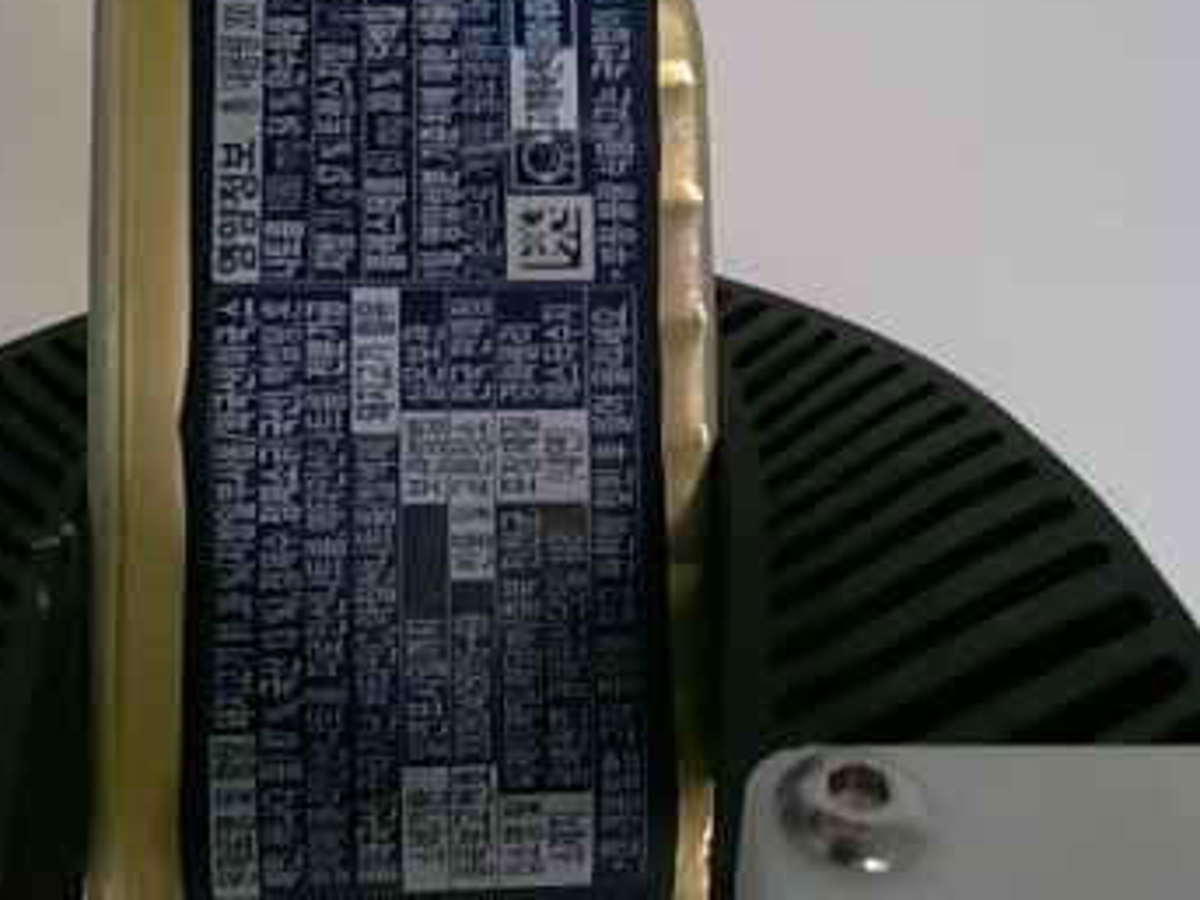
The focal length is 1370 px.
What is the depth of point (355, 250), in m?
0.102
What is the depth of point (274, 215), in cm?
10.2
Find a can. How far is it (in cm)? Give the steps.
Position in the image: (407, 239)
Edge pixels: (91, 414), (710, 417)
Size in the image = √((710 − 91)² + (417 − 414)²) = 619 px
True size ≈ 4.6 cm
Distance = focal length × true size ÷ size in the image = 1370 × 4.6 ÷ 619 = 10.2 cm
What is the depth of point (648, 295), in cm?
10.5
